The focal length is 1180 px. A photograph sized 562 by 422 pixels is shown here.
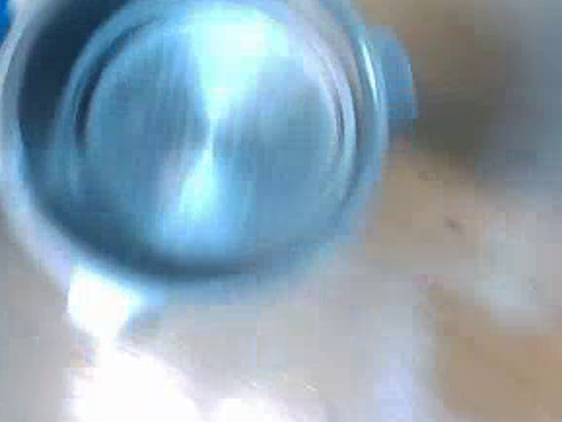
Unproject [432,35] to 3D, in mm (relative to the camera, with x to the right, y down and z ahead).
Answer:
(39, -45, 300)

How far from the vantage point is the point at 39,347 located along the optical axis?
0.328 m

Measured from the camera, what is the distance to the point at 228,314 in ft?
1.033

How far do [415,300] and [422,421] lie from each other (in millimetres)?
30

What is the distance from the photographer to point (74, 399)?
0.325 metres

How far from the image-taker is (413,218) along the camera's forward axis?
0.989ft

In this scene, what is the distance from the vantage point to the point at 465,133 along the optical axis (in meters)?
0.298

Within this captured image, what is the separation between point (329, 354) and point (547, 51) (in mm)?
95

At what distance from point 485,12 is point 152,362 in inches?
4.99

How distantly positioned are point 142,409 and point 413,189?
9.3cm

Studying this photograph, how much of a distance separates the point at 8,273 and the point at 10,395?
0.033 metres

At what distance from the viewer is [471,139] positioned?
297 mm

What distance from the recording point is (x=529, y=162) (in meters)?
0.294

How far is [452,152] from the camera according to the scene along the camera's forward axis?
299mm

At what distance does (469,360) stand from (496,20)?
8.6cm

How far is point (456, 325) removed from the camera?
0.979 feet

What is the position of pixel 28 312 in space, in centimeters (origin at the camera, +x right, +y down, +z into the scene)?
(-6.9, 2.8, 32.9)

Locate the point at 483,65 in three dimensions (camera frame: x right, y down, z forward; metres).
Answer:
(0.051, -0.037, 0.297)
